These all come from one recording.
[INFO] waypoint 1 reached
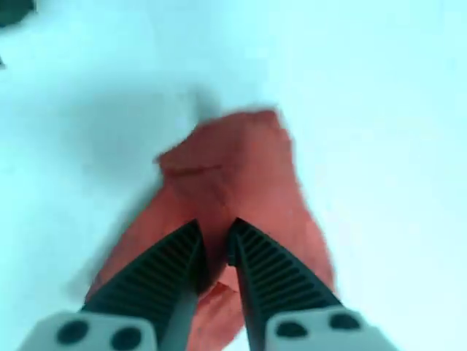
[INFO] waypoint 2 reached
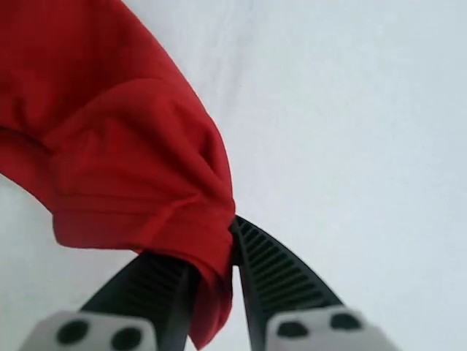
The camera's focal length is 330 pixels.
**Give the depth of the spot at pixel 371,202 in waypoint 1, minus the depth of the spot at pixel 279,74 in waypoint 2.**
13.4 cm

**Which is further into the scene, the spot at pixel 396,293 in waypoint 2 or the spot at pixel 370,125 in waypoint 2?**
The spot at pixel 396,293 in waypoint 2

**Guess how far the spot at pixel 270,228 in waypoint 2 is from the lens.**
Roughly 19.8 cm

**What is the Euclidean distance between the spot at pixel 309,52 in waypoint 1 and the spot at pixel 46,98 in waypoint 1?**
Roughly 21.2 cm

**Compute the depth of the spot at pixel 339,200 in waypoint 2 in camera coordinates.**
Roughly 19.8 cm

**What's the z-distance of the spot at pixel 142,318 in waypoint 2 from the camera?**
Roughly 8.0 cm

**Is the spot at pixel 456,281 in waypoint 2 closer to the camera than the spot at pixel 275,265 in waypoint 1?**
Nope

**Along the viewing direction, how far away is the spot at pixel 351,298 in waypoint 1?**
Roughly 30.7 cm

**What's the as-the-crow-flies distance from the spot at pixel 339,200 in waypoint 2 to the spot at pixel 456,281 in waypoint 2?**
Roughly 11.1 cm

